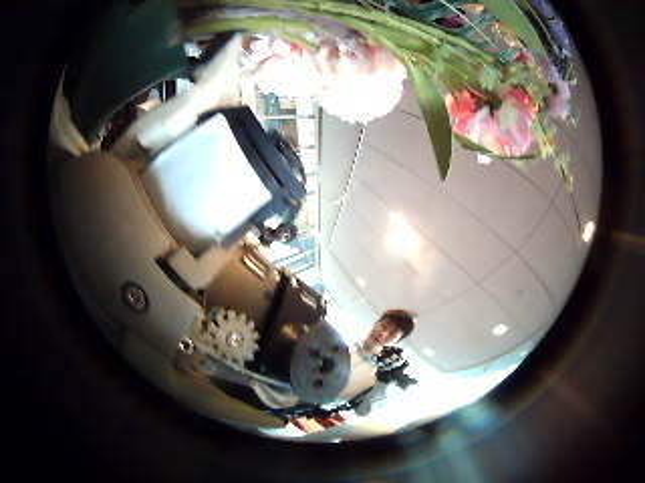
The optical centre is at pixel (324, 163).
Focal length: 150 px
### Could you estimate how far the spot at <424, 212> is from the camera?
That's 138.8 cm.

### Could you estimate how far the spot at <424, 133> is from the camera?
That's 129.3 cm.

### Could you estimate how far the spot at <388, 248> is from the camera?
That's 185.0 cm.

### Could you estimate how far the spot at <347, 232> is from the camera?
That's 261.9 cm.

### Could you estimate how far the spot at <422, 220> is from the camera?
That's 141.0 cm.

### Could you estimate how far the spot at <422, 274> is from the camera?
That's 138.9 cm.

